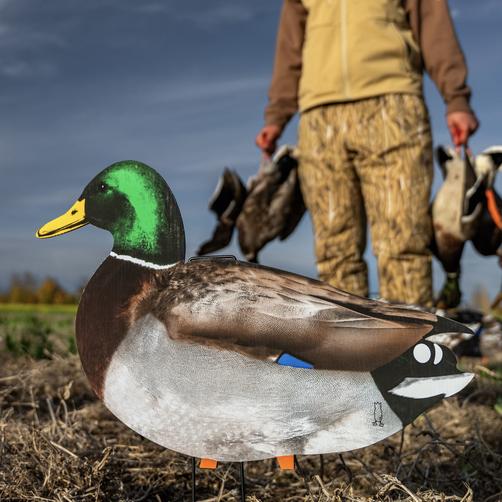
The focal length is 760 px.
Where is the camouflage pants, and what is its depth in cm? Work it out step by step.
Position in the image: (373, 190)
Opposite edges: (358, 101), (385, 298)
Apparent size = √((385 − 358)² + (298 − 101)²) = 199 px
Actual size ≈ 66.0 cm
Distance from the camera = focal length × actual size / apparent size = 760 × 66.0 / 199 = 252.1 cm
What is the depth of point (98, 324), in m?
1.385
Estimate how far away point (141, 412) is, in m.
1.346
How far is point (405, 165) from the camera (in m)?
2.435
